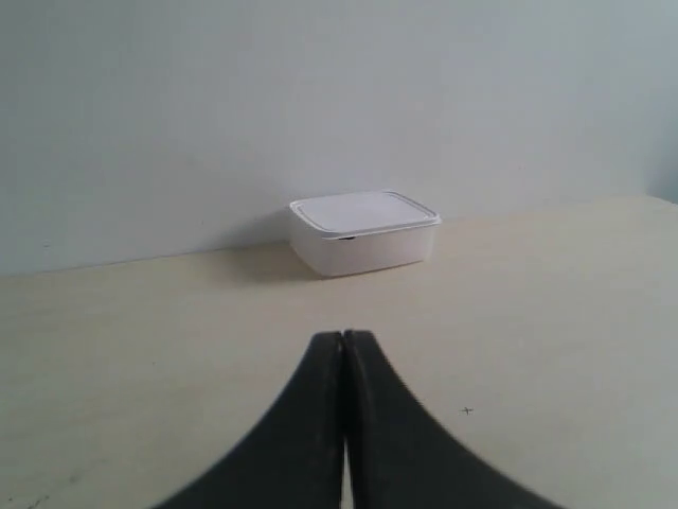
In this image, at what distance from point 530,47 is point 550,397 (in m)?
0.512

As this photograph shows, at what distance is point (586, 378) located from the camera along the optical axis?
0.483 metres

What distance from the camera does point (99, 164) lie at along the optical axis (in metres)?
0.597

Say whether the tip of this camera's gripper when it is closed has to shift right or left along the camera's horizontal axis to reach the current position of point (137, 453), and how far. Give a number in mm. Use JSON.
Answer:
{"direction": "left", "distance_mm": 145}

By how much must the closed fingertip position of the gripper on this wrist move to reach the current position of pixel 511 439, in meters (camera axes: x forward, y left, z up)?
(0.286, -0.133, -0.129)

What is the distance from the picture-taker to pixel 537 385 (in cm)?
47.0

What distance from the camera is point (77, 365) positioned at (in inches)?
18.49

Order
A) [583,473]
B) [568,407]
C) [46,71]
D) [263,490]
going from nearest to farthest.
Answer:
1. [263,490]
2. [583,473]
3. [568,407]
4. [46,71]

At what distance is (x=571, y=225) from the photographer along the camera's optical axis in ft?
2.829

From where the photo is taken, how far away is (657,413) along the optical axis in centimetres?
44.2

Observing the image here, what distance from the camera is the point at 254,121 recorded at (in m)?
0.644

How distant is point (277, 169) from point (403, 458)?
633mm

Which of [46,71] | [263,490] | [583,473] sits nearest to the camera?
[263,490]

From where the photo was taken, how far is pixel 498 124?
0.796 meters

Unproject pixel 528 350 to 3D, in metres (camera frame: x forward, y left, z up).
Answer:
(0.521, -0.190, -0.119)

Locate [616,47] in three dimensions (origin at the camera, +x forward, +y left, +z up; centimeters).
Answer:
(81.6, -43.2, 28.4)

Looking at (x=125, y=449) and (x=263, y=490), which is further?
(x=125, y=449)

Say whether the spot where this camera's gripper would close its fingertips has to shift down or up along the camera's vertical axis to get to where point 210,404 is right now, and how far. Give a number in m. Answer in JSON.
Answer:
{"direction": "down", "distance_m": 0.110}

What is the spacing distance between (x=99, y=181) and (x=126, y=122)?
0.077m

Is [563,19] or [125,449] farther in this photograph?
[563,19]

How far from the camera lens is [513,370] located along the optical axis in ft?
1.602

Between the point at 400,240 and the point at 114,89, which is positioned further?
the point at 400,240

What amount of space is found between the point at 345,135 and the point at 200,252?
251 millimetres

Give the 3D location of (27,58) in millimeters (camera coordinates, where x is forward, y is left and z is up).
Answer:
(524, 308, 171)

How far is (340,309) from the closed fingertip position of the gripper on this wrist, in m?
0.462

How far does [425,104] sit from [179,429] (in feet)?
1.720

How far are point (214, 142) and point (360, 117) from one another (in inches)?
7.73
